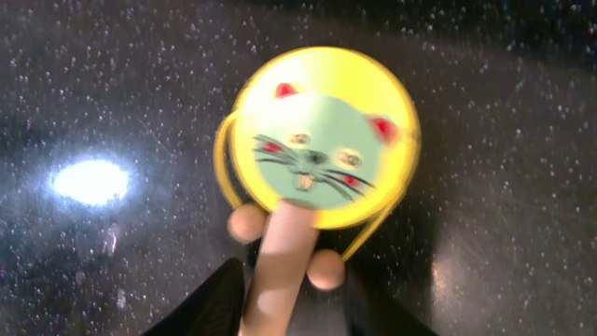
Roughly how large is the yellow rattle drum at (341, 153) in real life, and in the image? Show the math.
Physical span ≈ 5.8 cm
Opposite edges: (236, 99), (407, 187)
Span in pixels = √((407 − 236)² + (187 − 99)²) = 192 px
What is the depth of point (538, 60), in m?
0.080
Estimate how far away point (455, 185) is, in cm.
8.8
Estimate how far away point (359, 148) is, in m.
0.081
